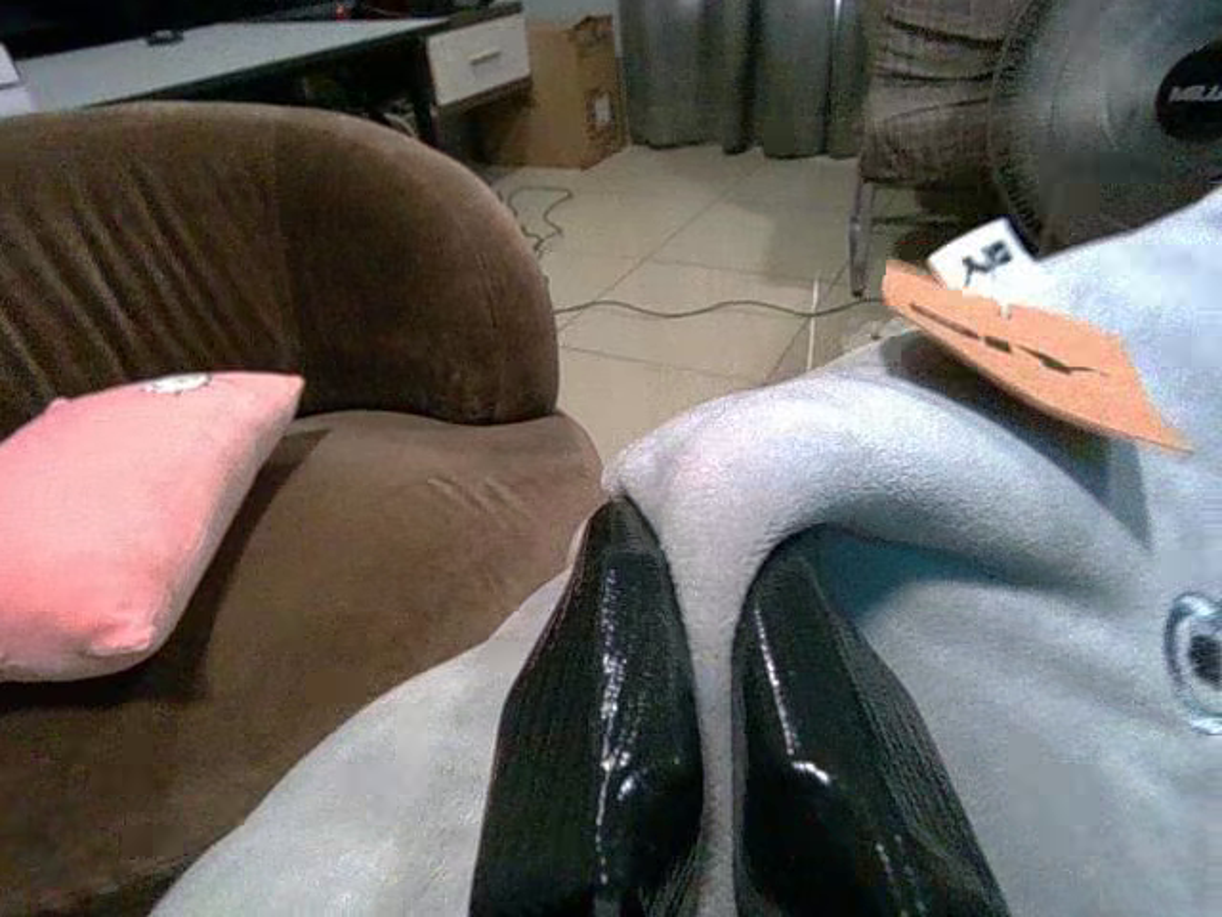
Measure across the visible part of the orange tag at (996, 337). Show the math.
True span: about 4.5 cm
Endpoints: (883, 289), (1151, 404)
Span in the image = sqrt((1151 - 883)^2 + (404 - 289)^2) = 292 px
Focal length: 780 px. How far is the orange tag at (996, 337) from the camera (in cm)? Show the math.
Depth = focal length * true span / span in the image = 780 * 4.5 / 292 = 12.0 cm
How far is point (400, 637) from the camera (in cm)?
60.6
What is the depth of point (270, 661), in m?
0.59
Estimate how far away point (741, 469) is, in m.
0.08
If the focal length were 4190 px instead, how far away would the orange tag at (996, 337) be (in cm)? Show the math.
Depth = focal length * true span / span in the image = 4190 * 4.5 / 292 = 64.6 cm
